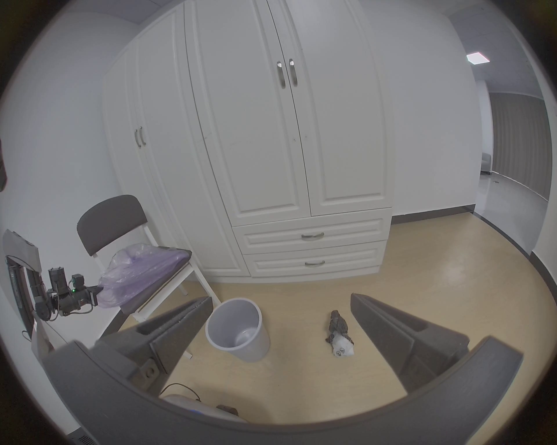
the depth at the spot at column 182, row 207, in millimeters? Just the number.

732

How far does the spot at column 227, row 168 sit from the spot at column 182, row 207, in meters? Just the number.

0.358

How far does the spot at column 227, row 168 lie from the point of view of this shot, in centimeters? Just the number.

61.5

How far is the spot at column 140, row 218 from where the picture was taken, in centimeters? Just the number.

66.7

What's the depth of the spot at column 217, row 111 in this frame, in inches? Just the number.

19.7

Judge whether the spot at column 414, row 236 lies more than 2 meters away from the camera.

No

